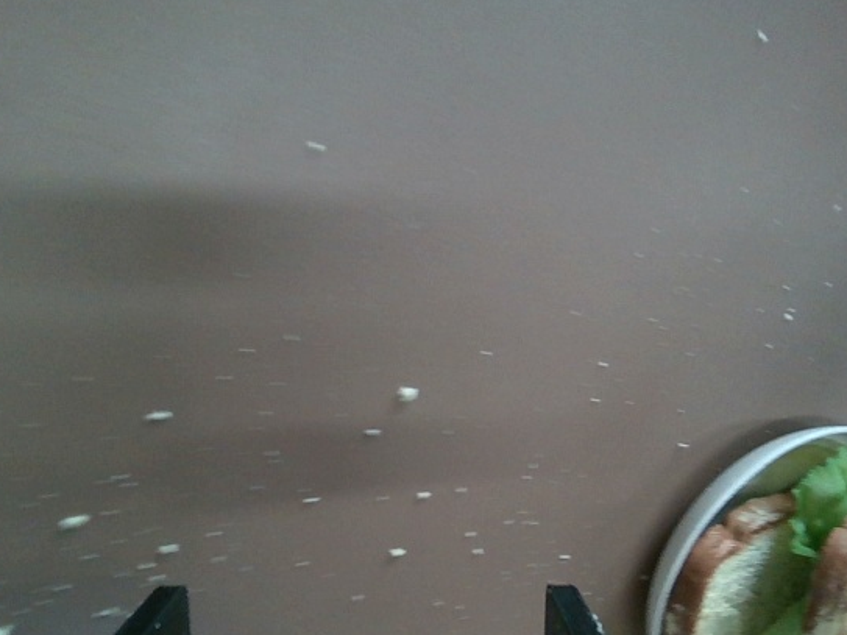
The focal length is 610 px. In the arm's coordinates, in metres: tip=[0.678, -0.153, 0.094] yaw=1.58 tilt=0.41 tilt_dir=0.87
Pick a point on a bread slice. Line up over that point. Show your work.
Bread slice: at (740, 578)
Spot straight below the gripper: (308, 442)
Offset right in the picture ~ 0.206 m
Offset up in the picture ~ -0.093 m
Picture right, in the arm's axes = (cos(yaw), sin(yaw)) = (cos(1.58), sin(1.58)) = (-0.009, 1.000)
Picture up, in the arm's axes = (-sin(yaw), cos(yaw)) = (-1.000, -0.009)
Move = offset right * picture right + offset up * picture up = 0.206 * (-0.009, 1.000) + (-0.093) * (-1.000, -0.009) = (0.091, 0.207) m
Target = tip + move = (0.678, -0.153) + (0.091, 0.207) = (0.769, 0.054) m
Distance to move = sqrt(0.091**2 + 0.207**2) = 0.226 m
Lined up before the move (within 0.02 m)? 0.226 >= 0.02, so no
